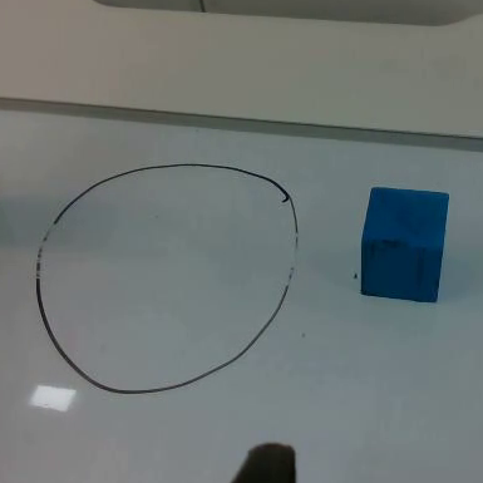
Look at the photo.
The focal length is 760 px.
Quick check: is the blue cube at pixel (405,220) narrow enough for fingers that open to 3 cm?
a: Yes
b: No

b

On screen, relative to the blue cube at pixel (405,220), is the whiteboard at pixel (405,402) up or down?
a: up
b: down

b

Determine whether the blue cube at pixel (405,220) must move left or right to become horizontally centred in the image.
a: left
b: right

a

